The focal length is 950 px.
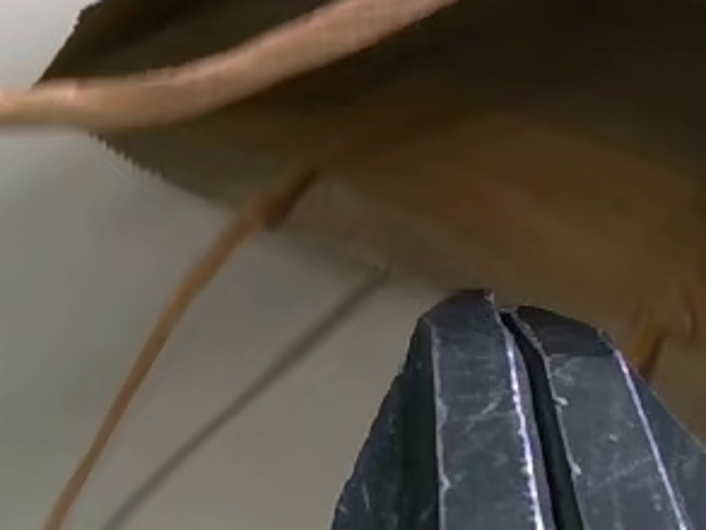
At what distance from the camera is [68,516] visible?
0.15 meters

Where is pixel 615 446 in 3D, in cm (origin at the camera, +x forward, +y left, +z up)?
(6.5, -1.8, -1.3)

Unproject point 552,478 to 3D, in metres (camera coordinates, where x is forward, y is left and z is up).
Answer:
(0.064, -0.014, -0.014)

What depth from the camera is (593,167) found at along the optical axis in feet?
0.54

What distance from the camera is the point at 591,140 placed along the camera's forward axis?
0.17 m

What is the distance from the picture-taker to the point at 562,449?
6.5 centimetres

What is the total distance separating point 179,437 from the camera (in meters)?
0.16

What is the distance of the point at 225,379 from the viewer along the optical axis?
0.17 m

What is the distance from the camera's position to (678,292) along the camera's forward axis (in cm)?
13.9

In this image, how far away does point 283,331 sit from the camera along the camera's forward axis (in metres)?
0.17

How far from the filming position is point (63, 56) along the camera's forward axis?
18.4 cm

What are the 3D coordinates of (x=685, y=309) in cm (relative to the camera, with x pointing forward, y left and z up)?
(13.6, -4.9, -0.7)
